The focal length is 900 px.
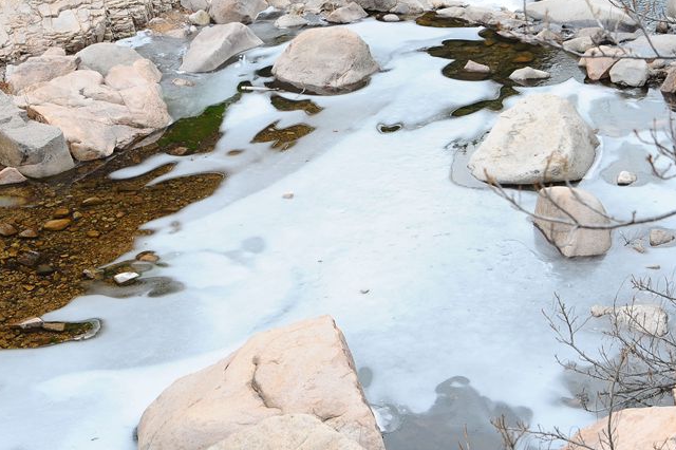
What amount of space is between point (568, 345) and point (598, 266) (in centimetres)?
85

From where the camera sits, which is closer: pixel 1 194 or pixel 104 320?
pixel 104 320

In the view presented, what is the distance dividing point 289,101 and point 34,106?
251 centimetres

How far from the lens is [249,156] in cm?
802

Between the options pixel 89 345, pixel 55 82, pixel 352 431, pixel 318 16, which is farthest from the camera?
pixel 318 16

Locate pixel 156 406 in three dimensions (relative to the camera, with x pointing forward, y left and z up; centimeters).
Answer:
(478, 97, -96)

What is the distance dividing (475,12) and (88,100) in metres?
5.06

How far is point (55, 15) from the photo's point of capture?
10295mm

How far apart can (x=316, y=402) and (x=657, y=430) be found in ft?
5.06

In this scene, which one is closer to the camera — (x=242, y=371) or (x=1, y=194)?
(x=242, y=371)

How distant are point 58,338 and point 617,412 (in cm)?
330

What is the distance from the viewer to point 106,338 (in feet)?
18.4

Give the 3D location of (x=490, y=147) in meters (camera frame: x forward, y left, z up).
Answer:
(7.32, -1.23, 0.63)

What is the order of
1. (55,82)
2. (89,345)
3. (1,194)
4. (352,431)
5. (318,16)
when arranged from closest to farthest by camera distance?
(352,431), (89,345), (1,194), (55,82), (318,16)

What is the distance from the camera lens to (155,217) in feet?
23.1

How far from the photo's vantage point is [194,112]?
900cm

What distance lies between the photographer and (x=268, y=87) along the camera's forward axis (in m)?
9.40

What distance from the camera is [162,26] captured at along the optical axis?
1100 centimetres

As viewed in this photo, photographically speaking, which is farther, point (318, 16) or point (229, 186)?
point (318, 16)

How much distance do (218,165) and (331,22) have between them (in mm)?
3972

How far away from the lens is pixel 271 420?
390 centimetres

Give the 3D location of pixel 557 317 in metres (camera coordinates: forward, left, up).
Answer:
(5.58, -1.33, -0.56)

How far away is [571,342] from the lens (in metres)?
4.70
